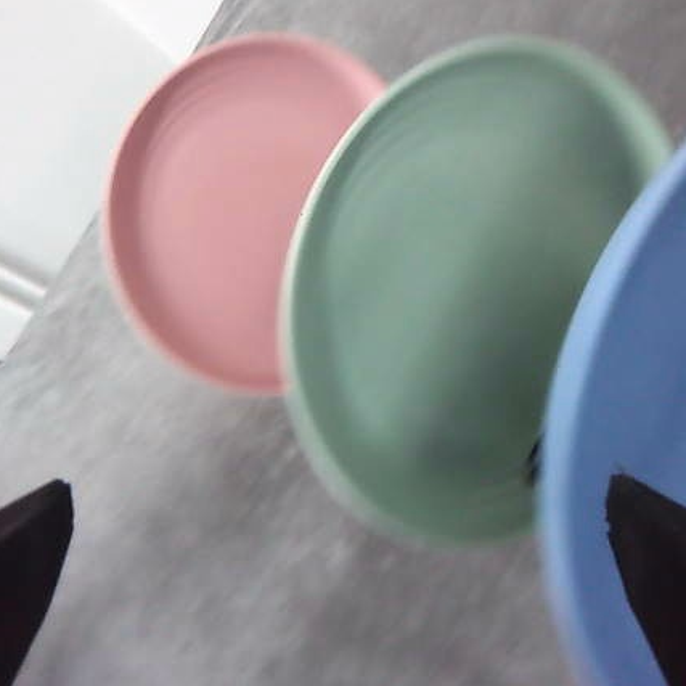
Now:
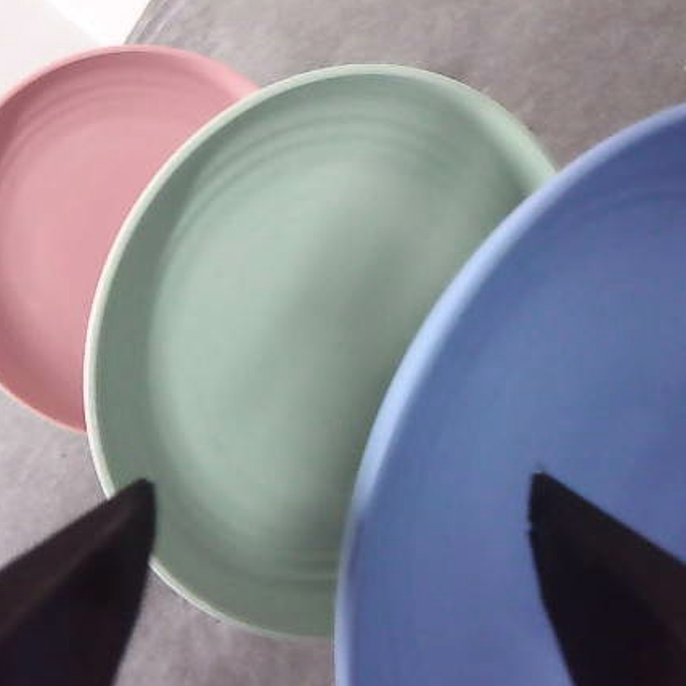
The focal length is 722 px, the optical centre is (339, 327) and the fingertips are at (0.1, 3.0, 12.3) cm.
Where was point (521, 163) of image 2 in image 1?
[634, 130]
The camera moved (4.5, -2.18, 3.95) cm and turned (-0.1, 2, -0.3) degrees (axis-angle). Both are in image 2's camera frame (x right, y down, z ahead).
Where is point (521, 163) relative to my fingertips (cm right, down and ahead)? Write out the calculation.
In image 1: (634, 130)
Lens distortion: small
Without the rotation = (634, 130) rotated by (0.1, -2, 0.3) degrees = (606, 133)
Shift in x = 606 − 521 = 85 px
Pixels from centre = 606 − 339 = 267 px
Depth = (focal length × move right − pixels from centre × move ahead) ÷ shift = (722 × 4.5 − 267 × 3.95) ÷ 85 = (3249 − 1054.65) ÷ 85 = 2194.35 ÷ 85 = 25.8 cm
Right of the camera = (x − centre x) × depth ÷ focal length = (521 − 339) × 25.8 ÷ 722 = 6.5 cm
Down from the camera = (y − centre y) × depth ÷ focal length = (163 − 327) × 25.8 ÷ 722 = -5.9 cm
From the fingertips = (right, down, depth) − fingertips = (6.5, -5.9, 25.8) − (0.1, 3.0, 12.3) = (6.4, -8.9, 13.5) cm
Between the fingers? no
